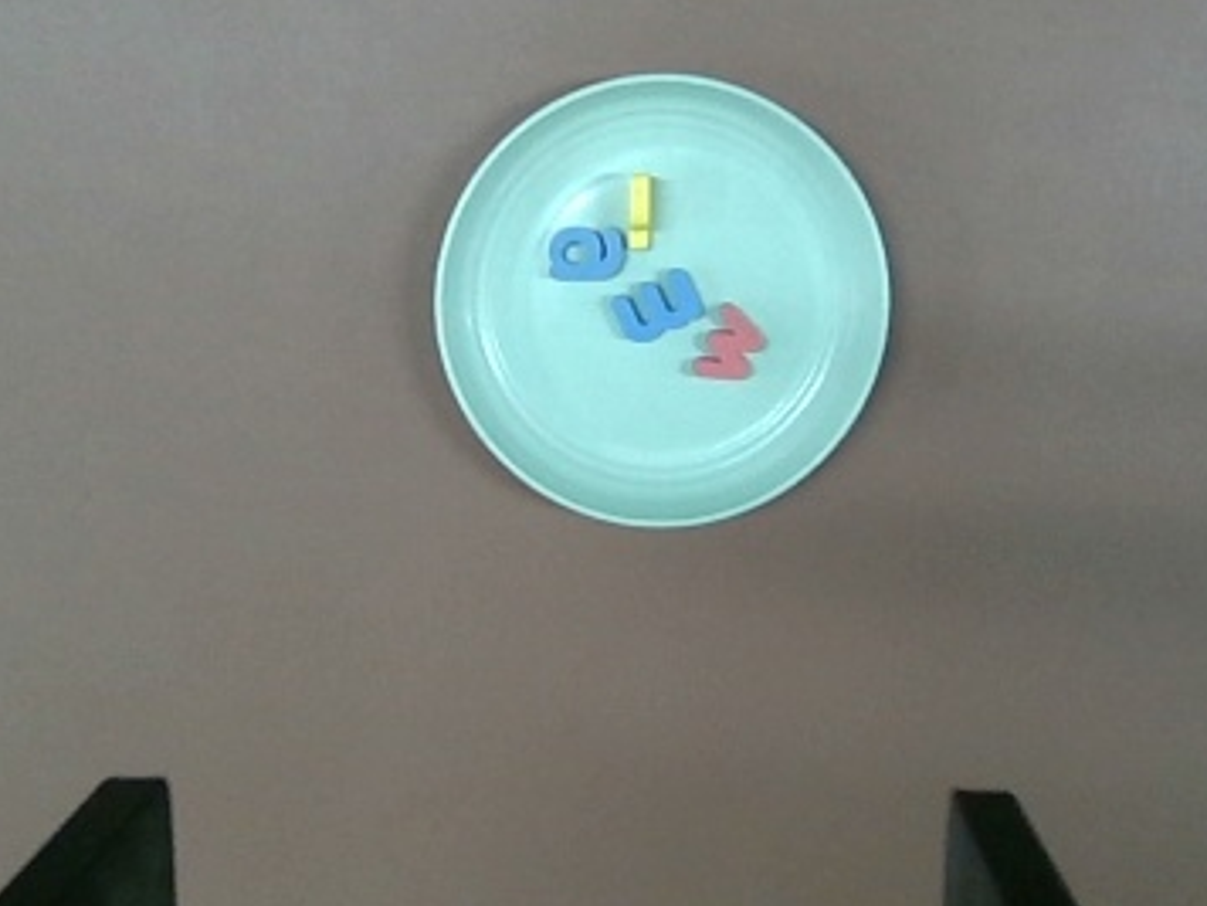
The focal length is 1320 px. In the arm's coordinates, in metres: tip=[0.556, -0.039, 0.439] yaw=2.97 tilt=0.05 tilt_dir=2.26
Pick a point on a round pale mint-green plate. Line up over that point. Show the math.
Round pale mint-green plate: at (601, 419)
Going straight down, the gripper lands at: (588, 380)
Error right in the picture ≈ 0.005 m
Error up in the picture ≈ -0.017 m
Picture right, in the arm's axes = (cos(yaw), sin(yaw)) = (cos(2.97), sin(2.97)) = (-0.985, 0.171)
Picture up, in the arm's axes = (-sin(yaw), cos(yaw)) = (-0.171, -0.985)
Move = error right × picture right + error up × picture up = 0.005 × (-0.985, 0.171) + (-0.017) × (-0.171, -0.985) = (-0.002, 0.018) m
Goal = tip + move = (0.556, -0.039) + (-0.002, 0.018) = (0.554, -0.021) m
Distance to move = √((-0.002)² + 0.018²) = 0.018 m
Lined up to begin with (within 0.02 m)? 0.018 < 0.02, so yes
